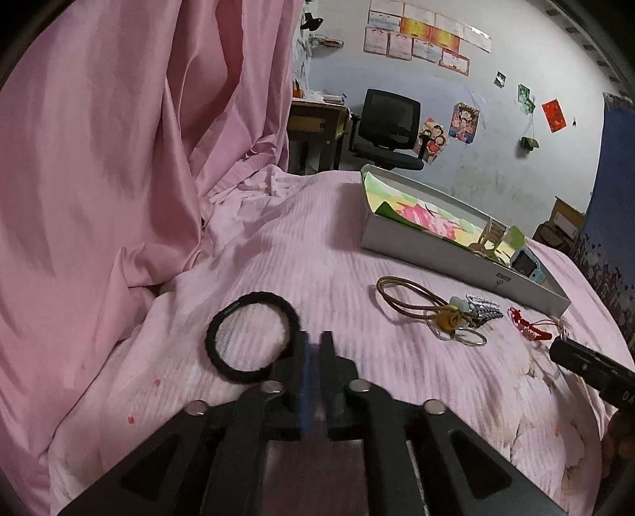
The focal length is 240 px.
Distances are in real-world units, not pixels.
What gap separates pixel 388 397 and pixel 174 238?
31.3cm

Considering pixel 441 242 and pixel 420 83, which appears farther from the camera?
pixel 420 83

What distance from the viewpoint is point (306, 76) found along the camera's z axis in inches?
57.05

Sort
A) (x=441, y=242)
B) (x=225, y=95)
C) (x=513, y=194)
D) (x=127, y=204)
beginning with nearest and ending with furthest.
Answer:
1. (x=441, y=242)
2. (x=127, y=204)
3. (x=225, y=95)
4. (x=513, y=194)

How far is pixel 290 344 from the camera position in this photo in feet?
0.40

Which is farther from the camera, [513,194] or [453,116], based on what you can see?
[513,194]

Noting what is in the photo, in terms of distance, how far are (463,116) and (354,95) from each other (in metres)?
0.99

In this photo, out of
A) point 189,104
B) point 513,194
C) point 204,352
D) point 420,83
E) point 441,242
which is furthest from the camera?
point 513,194

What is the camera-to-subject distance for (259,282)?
0.16 metres

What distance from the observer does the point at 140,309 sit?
238 mm

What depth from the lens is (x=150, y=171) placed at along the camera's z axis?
256 mm

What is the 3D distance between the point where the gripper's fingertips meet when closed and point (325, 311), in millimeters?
20

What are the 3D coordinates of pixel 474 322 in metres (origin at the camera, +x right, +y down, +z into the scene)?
(0.123, 0.035, 0.154)

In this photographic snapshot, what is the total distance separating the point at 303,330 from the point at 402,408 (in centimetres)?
7.0

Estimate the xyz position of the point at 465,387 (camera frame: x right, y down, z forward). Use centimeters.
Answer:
(8.3, 6.0, 10.4)

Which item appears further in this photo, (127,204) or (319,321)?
(127,204)

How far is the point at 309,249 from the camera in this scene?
0.21 meters

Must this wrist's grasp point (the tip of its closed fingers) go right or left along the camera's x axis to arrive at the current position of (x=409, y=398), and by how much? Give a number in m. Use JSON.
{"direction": "right", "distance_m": 0.045}

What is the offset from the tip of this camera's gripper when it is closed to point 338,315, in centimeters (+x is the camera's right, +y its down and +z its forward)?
(1.5, -1.2, 1.2)

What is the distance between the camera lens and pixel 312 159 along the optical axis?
6.473ft

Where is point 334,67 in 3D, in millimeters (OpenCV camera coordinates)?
(176, -1726, 1457)

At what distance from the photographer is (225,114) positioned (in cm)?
36.2

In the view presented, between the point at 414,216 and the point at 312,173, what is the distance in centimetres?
191.0

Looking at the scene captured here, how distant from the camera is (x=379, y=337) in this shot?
0.428 feet

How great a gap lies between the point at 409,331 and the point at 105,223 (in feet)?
1.12

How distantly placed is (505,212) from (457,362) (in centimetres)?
269.5

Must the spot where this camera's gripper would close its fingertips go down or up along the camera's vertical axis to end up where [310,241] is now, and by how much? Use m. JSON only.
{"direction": "up", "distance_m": 0.067}
